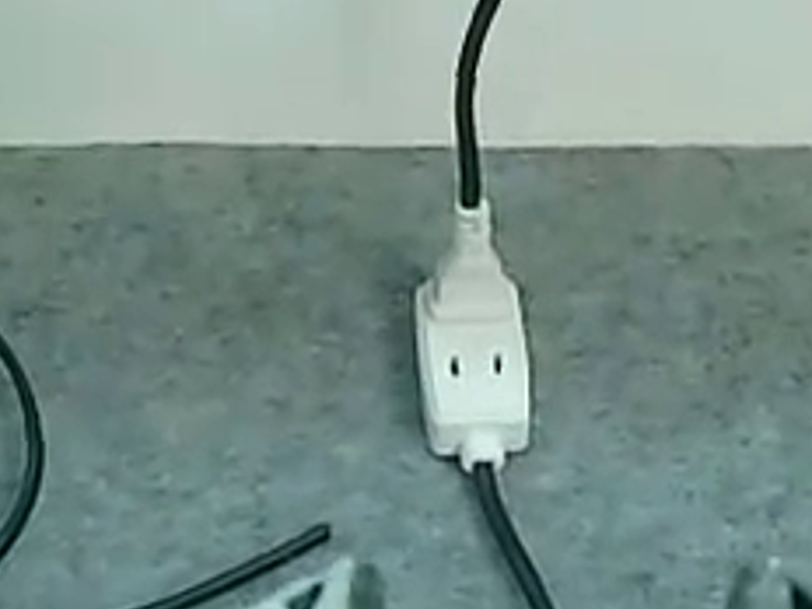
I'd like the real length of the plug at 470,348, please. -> 7 cm
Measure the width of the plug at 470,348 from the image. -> 3 cm
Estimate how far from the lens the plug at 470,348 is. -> 46 cm
